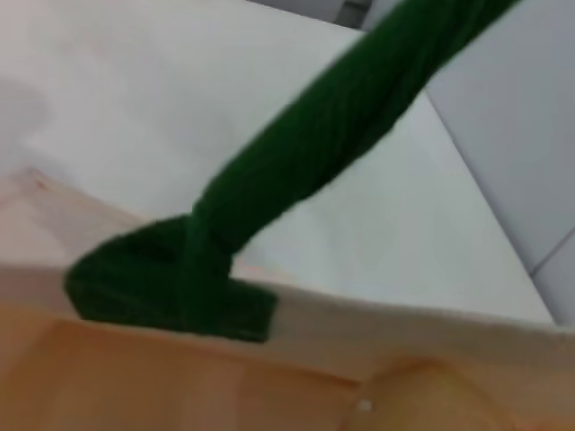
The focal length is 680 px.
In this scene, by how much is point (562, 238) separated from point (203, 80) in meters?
0.286

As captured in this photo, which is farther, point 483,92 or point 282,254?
point 483,92

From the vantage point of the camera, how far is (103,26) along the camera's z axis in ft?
1.672

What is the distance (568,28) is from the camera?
0.510m

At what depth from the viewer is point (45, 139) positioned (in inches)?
15.55

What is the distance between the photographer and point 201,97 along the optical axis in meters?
0.491

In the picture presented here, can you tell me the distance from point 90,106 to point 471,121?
333mm

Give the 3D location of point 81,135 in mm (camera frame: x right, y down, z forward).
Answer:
(-125, -49, 409)

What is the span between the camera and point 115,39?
1.646ft

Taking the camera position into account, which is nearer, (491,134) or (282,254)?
(282,254)

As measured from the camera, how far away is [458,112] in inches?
24.31

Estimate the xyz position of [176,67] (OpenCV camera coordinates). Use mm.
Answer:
(-83, -111, 506)

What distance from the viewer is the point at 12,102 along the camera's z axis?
0.405 m

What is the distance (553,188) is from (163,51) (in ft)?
1.014

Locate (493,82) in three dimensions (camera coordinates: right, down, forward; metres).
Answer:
(0.174, -0.113, 0.580)

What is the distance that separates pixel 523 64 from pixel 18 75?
380 millimetres

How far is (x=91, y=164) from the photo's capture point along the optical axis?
1.296ft

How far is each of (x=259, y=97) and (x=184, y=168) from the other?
0.124 m

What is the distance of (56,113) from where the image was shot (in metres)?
0.414

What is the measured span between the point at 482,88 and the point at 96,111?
0.336m
